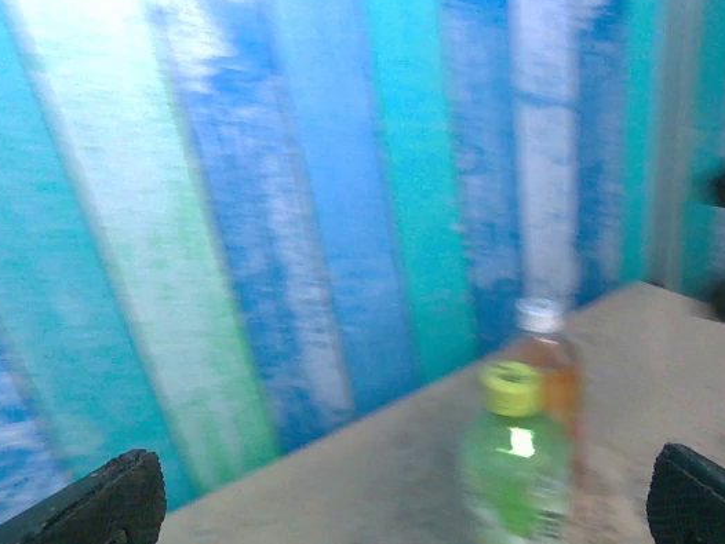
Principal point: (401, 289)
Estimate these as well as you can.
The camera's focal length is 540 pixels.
Q1. Identify the green translucent plastic bottle and give its position relative to the camera as x, y, z in millimetres, using the axes x right, y down, z forward.
A1. (64, 89, 300)

